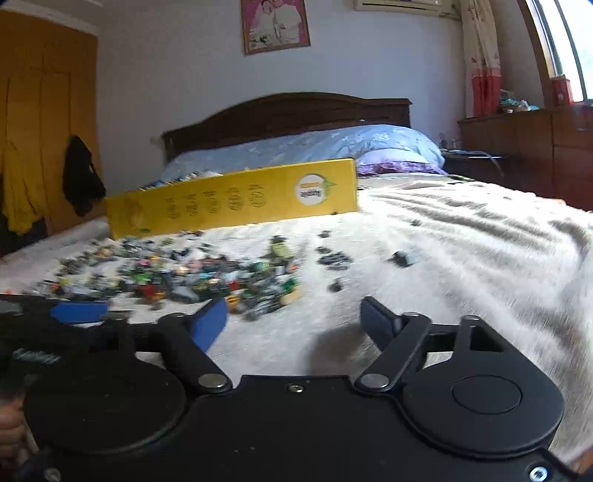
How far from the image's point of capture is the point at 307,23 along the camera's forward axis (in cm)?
190.7

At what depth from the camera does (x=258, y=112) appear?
212.4 centimetres

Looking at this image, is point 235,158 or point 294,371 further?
point 235,158

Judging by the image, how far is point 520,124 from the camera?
1.185 m

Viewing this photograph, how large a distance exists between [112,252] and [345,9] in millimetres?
2598

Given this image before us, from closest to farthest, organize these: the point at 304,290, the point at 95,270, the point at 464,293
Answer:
the point at 464,293
the point at 304,290
the point at 95,270

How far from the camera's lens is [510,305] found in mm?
141

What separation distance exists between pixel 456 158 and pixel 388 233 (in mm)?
1435

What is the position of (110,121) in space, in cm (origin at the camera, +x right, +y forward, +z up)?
(-196.0, 227.6, 118.0)

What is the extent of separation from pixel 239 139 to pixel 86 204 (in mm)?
1655

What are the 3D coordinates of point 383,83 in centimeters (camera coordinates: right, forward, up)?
(75.0, 200.7, 125.8)

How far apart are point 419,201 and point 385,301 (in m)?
0.362

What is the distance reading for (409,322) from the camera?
87 mm

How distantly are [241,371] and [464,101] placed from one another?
2704mm

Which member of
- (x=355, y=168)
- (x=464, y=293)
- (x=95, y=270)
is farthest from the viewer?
(x=355, y=168)

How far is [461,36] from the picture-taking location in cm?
175.4

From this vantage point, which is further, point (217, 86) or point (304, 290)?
point (217, 86)

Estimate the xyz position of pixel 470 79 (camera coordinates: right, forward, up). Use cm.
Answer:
(151.9, 175.8, 132.5)

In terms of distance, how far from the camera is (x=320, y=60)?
2.005 meters

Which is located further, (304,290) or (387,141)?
(387,141)

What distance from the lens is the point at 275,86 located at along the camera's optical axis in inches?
82.67

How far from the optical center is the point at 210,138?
221.1 centimetres

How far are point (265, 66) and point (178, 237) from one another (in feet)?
7.071
